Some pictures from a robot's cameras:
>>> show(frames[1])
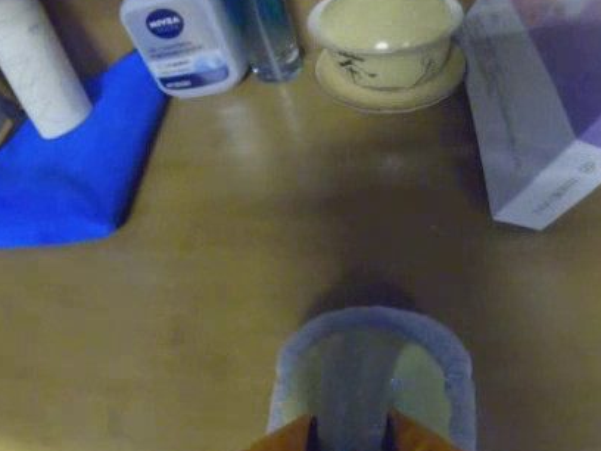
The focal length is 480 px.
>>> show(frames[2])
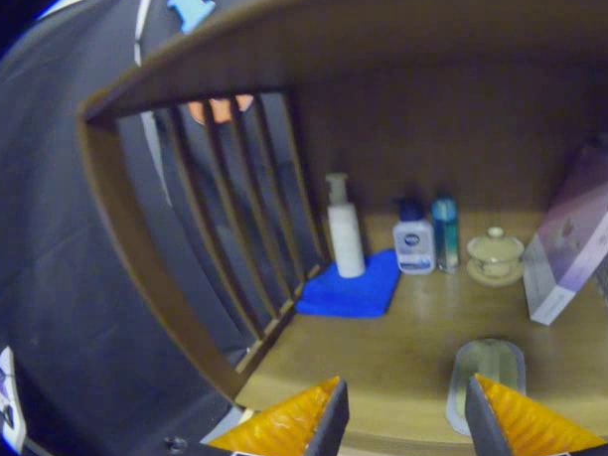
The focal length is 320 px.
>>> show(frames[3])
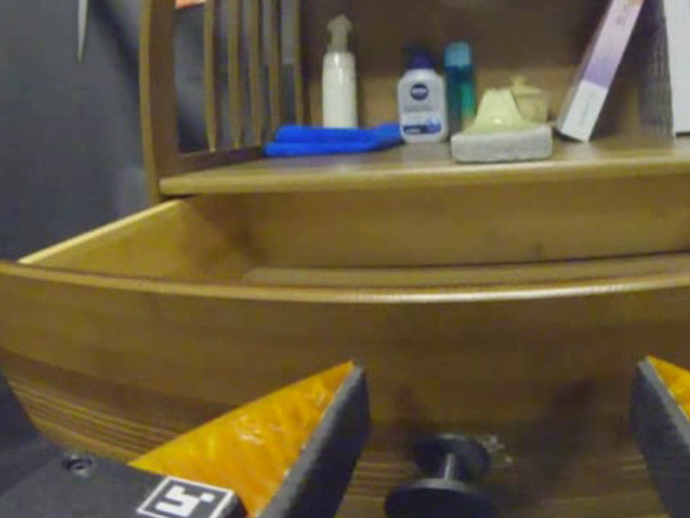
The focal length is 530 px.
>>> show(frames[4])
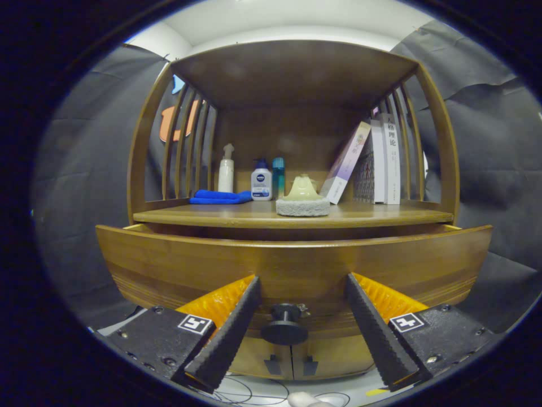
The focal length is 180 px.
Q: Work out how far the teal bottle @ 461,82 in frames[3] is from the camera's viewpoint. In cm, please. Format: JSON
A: {"result_cm": 62.8}
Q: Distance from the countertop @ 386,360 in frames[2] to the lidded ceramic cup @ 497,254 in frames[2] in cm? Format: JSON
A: {"result_cm": 22.4}
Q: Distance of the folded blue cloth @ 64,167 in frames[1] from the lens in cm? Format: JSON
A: {"result_cm": 27.1}
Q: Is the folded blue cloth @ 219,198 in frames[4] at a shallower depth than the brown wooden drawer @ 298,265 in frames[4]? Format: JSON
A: {"result": false}
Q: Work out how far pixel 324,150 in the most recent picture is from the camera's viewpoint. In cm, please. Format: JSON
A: {"result_cm": 54.0}
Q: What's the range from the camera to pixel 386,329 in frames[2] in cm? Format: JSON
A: {"result_cm": 38.9}
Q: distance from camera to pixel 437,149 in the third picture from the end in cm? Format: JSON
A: {"result_cm": 41.8}
